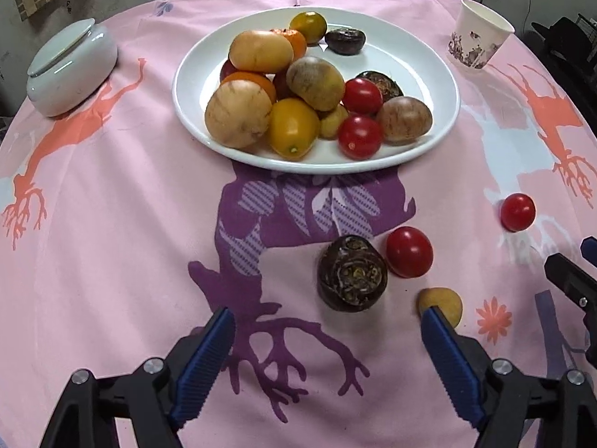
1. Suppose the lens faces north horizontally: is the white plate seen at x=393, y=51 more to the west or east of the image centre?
east
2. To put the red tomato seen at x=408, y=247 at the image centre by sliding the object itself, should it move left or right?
left
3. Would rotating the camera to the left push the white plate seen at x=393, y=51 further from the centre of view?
yes
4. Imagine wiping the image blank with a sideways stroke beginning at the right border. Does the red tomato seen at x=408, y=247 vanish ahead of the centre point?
yes
